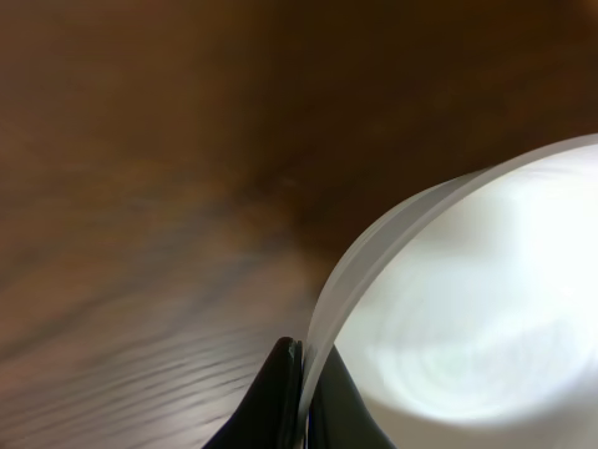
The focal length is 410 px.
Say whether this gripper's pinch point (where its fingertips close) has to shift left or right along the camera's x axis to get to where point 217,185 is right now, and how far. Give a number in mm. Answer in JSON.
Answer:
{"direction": "left", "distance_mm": 28}

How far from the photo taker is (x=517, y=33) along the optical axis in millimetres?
133

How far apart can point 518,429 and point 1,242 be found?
0.194 metres

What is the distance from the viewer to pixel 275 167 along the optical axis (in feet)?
0.457

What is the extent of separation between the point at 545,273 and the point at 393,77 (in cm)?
8.4

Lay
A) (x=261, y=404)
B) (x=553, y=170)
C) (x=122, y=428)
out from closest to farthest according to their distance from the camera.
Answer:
(x=261, y=404)
(x=553, y=170)
(x=122, y=428)

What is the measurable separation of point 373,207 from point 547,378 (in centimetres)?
8.4

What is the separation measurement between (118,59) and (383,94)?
0.090 meters

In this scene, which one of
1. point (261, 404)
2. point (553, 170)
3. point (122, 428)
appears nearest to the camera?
point (261, 404)

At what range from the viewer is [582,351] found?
0.449 feet

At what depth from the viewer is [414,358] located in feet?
0.456

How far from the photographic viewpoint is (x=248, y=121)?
138 mm

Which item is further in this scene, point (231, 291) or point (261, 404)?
point (231, 291)

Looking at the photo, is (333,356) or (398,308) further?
(398,308)

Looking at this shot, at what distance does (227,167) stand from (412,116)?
6.6cm

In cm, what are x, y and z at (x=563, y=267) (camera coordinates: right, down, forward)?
(8.9, 1.5, 13.5)

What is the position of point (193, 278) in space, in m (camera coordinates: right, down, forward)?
(-0.037, 0.019, 0.144)

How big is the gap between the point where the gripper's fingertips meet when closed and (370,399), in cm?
5.3

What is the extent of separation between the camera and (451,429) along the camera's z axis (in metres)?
0.140

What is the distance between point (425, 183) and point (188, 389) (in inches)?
4.46

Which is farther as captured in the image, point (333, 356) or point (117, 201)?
point (117, 201)

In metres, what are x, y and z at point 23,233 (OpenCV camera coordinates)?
(-0.098, 0.003, 0.143)

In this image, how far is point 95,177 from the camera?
5.54 inches

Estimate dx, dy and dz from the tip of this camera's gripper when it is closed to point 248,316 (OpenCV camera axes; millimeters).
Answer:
(-18, -2, 51)

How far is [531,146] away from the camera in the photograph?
0.137 meters

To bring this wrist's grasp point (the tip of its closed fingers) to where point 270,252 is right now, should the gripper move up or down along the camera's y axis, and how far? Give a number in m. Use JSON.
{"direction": "up", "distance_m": 0.025}

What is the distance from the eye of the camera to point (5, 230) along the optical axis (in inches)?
5.64
